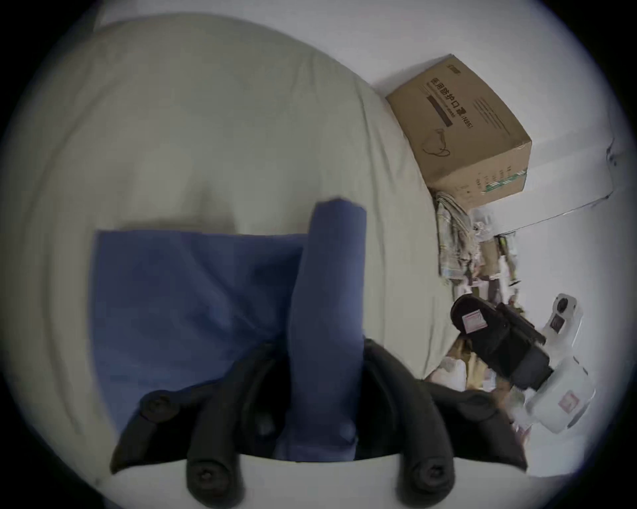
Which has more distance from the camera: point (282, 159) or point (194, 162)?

point (282, 159)

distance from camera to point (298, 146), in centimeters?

23.7

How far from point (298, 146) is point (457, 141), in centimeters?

68.1

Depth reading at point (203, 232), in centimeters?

14.4

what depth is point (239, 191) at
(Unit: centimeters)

17.3

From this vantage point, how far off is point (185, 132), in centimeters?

14.2

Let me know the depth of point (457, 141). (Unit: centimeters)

50.5

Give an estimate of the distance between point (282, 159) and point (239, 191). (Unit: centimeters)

7.7

